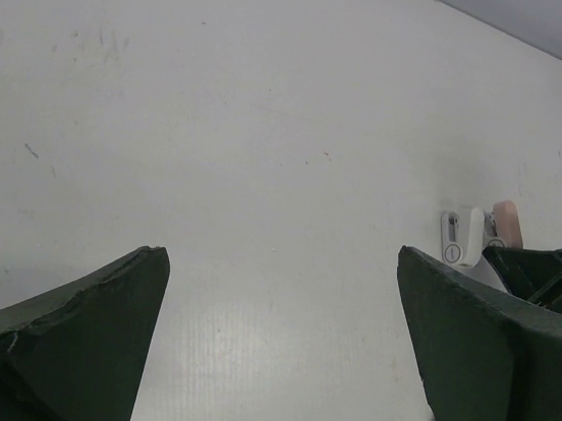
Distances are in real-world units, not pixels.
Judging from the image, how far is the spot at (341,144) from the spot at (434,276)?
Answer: It's about 12.7 inches.
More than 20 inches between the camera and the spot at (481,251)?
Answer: nope
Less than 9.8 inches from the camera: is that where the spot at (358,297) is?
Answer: nope
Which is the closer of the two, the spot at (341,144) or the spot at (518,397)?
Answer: The spot at (518,397) is closer.
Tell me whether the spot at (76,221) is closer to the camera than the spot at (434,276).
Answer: nope
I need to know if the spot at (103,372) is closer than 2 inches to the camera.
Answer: nope
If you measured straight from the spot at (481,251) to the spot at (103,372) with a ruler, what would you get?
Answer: I get 16.7 inches.
